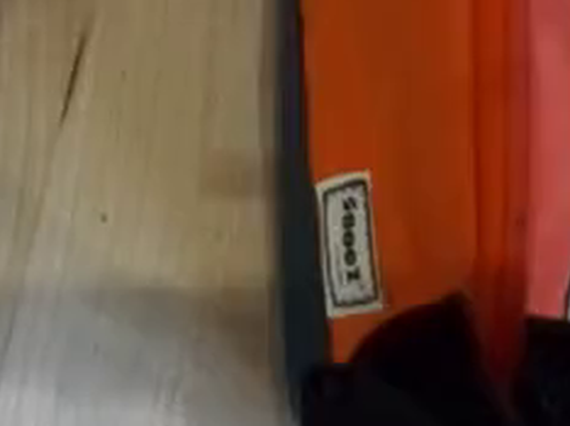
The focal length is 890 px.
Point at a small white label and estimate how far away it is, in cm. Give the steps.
Pixel: (351, 288)
Edge pixels: (340, 177), (355, 312)
Apparent size = √((355 - 340)² + (312 - 177)²) = 136 px
Real size ≈ 3.6 cm
Distance from the camera = focal length · real size / apparent size = 890 · 3.6 / 136 = 23.6 cm
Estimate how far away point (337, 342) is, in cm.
23.1
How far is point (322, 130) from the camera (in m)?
0.24
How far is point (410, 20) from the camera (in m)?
0.21
